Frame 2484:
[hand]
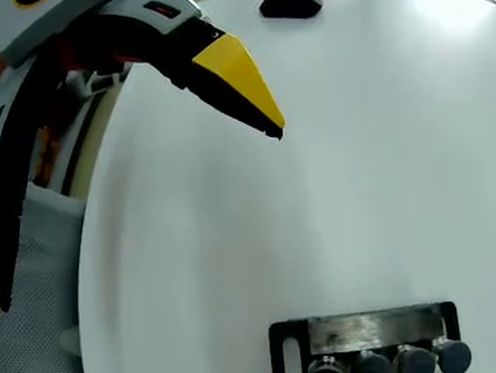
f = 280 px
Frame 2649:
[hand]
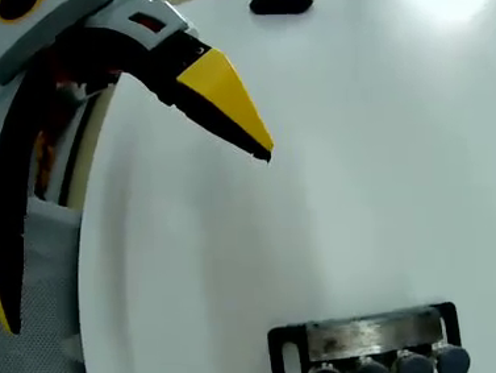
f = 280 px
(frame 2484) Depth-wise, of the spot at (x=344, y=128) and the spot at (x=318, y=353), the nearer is the spot at (x=318, y=353).
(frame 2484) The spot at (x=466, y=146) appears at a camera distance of 21.0 cm.
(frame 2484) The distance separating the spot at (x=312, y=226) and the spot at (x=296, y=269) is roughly 3.6 cm.
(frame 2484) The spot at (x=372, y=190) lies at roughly 21.0 cm from the camera.
